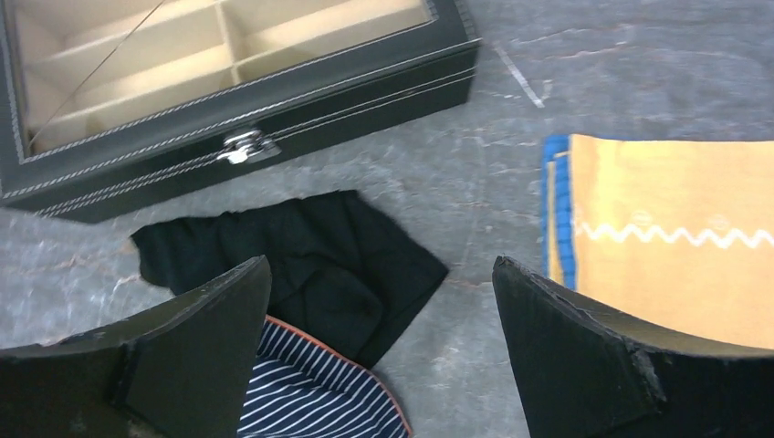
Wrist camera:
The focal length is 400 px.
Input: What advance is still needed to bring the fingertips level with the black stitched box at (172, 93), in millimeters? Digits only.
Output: 178
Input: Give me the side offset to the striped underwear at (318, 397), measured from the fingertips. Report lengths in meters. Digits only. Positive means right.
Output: -0.041
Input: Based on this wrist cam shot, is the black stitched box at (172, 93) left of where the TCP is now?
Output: Yep.
